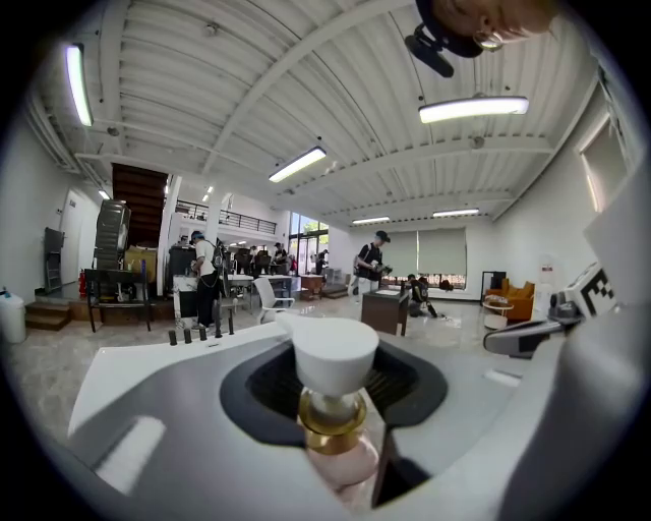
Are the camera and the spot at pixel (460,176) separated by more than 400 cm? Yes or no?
no

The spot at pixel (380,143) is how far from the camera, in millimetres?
roughly 1826 mm

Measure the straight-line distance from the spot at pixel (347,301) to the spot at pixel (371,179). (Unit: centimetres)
roughly 332.8 cm

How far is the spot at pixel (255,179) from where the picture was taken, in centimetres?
roughly 286.9 cm

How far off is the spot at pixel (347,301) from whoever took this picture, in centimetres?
roughly 446.7 cm

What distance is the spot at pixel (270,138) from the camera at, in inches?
roughly 69.5 in

